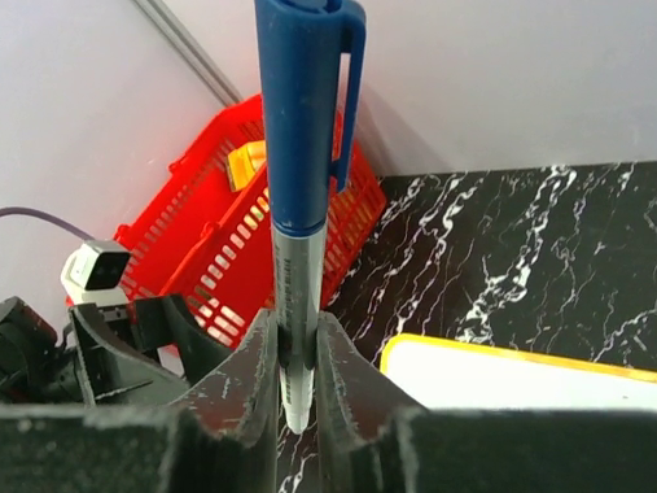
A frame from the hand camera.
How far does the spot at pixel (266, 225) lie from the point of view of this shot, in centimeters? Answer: 66.8 cm
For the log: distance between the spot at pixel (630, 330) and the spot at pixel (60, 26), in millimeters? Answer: 861 mm
